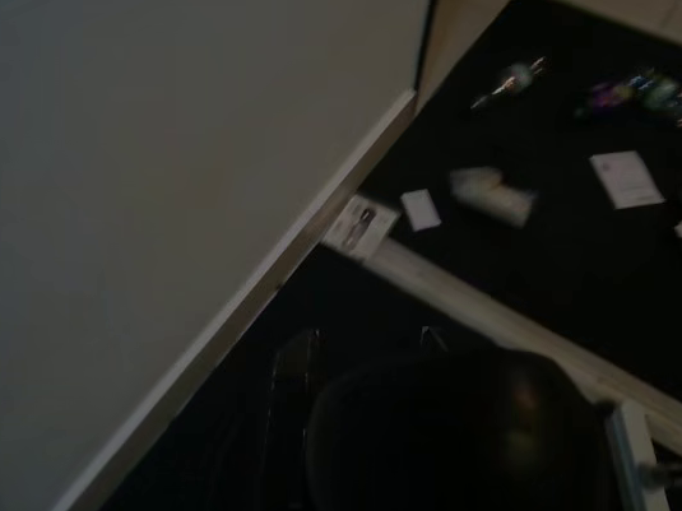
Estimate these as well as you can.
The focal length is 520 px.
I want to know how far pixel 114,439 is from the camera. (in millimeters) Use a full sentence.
Pixel 114,439 sits 655 mm from the camera.
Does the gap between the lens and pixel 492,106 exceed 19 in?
yes
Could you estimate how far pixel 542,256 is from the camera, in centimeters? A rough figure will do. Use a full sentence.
The estimated depth of pixel 542,256 from the camera is 87 cm.
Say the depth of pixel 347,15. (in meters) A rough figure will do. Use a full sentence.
The depth of pixel 347,15 is 0.60 m.
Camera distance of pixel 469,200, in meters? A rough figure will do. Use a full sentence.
Pixel 469,200 appears at a camera distance of 0.88 m.
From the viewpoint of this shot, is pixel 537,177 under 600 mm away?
no
